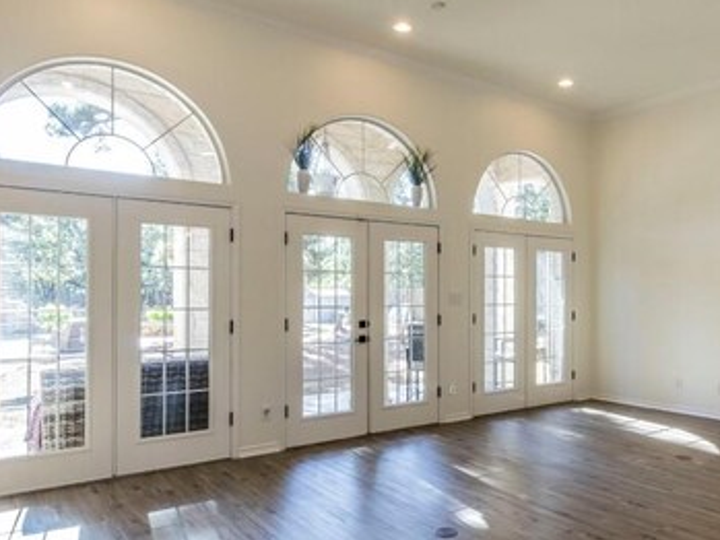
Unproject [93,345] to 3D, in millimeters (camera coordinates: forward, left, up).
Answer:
(4705, 1827, -543)

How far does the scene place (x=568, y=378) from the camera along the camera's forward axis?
23.5 feet

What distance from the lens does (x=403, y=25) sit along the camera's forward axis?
535cm

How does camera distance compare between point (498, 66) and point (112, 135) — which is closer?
point (112, 135)

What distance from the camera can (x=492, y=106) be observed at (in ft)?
21.9

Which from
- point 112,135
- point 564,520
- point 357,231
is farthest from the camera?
point 357,231

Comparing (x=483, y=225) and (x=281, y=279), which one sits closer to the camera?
(x=281, y=279)

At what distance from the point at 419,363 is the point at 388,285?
0.87m

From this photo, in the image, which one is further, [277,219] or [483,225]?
[483,225]

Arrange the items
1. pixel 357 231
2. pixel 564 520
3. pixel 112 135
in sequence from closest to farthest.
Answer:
pixel 564 520 → pixel 112 135 → pixel 357 231

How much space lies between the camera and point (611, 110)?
7190 millimetres

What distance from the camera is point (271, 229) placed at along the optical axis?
5.41 m

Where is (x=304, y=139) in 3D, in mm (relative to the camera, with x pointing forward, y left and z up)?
(5569, 447, 1148)

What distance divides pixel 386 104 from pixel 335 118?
1.93ft

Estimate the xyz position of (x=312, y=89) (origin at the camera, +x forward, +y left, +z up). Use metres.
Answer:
(5.66, 0.38, 1.61)

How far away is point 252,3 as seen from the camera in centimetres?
520

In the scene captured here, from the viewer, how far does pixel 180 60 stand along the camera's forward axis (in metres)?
5.13

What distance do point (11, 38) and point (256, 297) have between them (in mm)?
2391

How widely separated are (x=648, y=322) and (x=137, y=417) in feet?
17.5

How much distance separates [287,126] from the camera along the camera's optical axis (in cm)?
554

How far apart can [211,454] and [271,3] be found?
3.65m

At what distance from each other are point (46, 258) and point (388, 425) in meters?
3.14

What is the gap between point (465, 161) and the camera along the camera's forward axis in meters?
6.45
